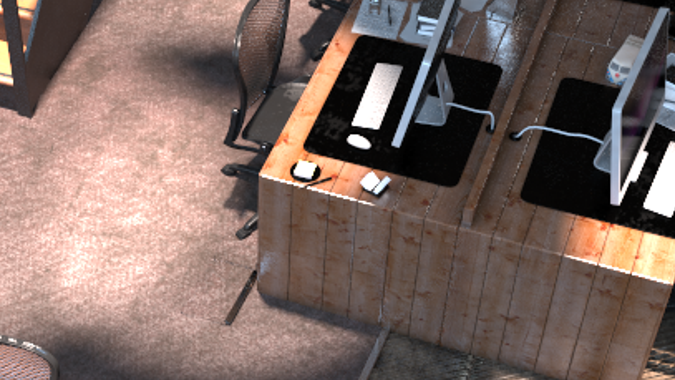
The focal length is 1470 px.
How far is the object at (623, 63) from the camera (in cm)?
659.9
